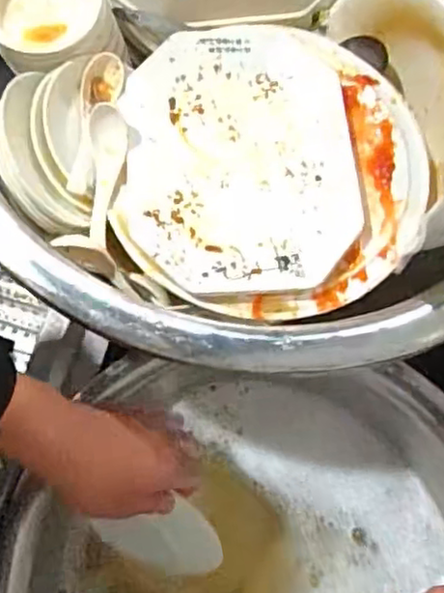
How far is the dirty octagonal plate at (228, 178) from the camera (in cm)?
59.8
